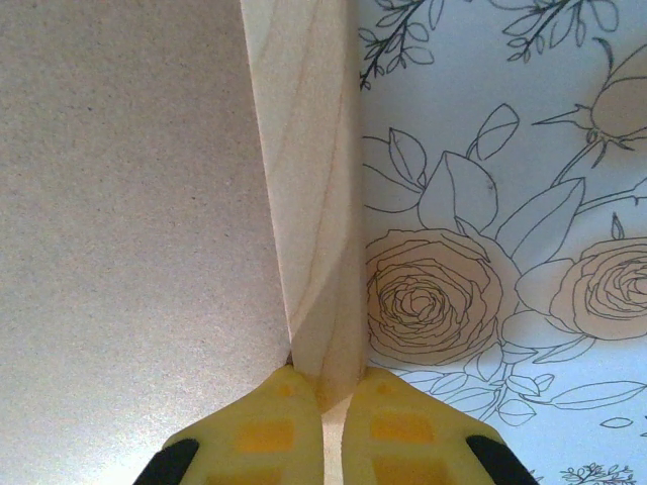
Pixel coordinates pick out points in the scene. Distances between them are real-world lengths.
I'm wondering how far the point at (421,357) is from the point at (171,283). About 2.6 inches.
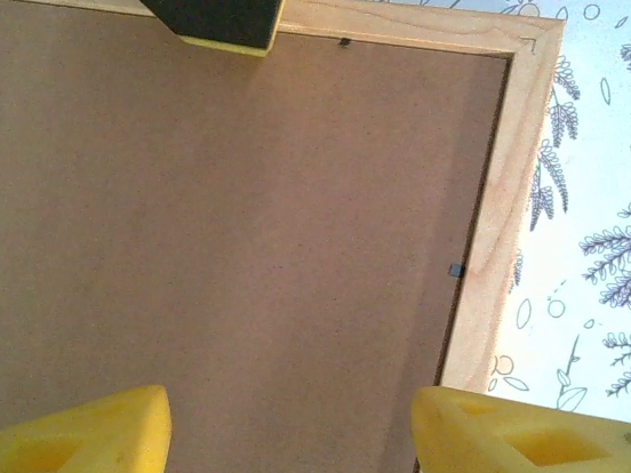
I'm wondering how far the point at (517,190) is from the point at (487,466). About 4.8 inches.
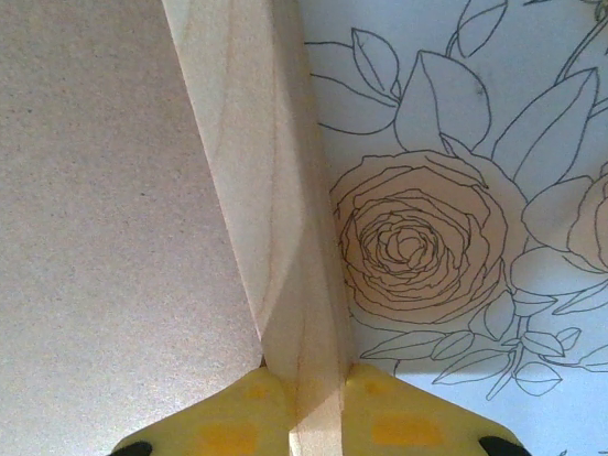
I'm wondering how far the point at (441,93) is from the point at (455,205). About 0.8 inches.
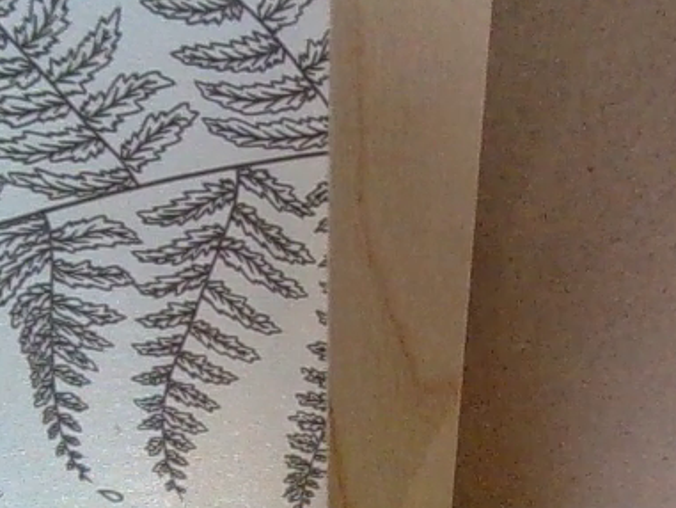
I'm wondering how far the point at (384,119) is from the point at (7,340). About 2.1 inches.
